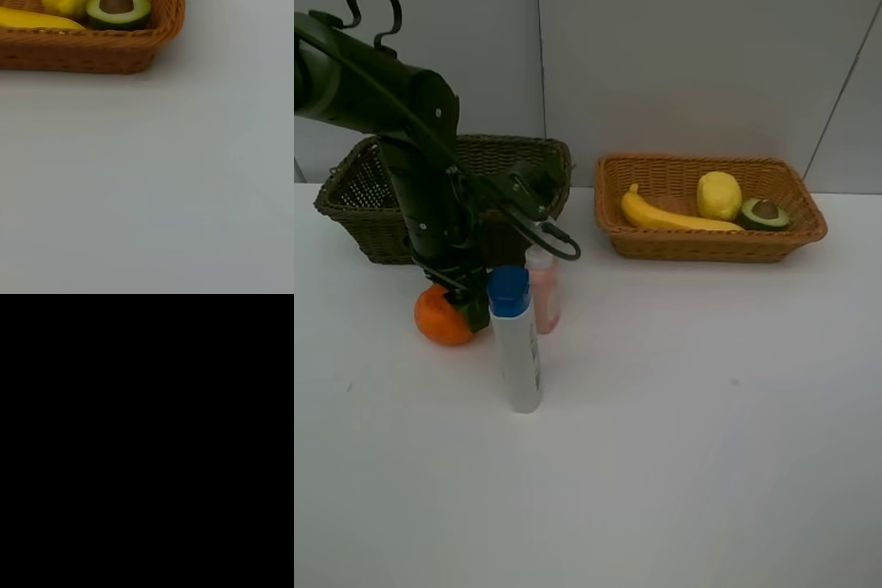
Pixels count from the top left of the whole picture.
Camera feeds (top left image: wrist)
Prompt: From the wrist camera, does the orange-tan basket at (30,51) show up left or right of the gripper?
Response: Left for the orange-tan basket at (30,51).

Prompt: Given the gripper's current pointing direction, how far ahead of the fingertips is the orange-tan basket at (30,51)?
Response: Approximately 16.0in.

